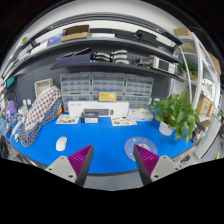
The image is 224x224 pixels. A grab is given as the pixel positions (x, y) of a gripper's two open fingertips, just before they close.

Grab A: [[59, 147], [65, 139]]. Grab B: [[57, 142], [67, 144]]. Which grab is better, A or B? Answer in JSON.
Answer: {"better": "B", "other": "too_narrow"}

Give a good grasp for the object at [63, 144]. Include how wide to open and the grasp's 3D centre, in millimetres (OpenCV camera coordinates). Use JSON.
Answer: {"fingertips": [[55, 146], [66, 148]], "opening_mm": 79, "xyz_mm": [-307, 215, 421]}

